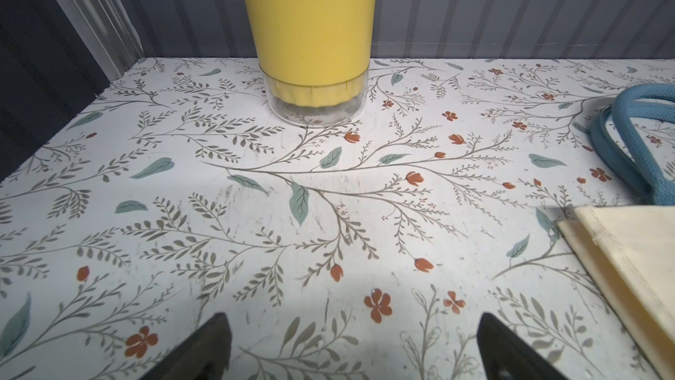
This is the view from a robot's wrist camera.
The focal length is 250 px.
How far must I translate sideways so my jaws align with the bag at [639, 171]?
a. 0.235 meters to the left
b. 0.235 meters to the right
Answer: b
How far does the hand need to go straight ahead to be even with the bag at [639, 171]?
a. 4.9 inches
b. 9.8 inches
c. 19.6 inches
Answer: a
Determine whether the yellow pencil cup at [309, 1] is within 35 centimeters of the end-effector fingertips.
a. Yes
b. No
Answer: a
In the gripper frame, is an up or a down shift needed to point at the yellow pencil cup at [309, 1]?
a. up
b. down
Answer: a
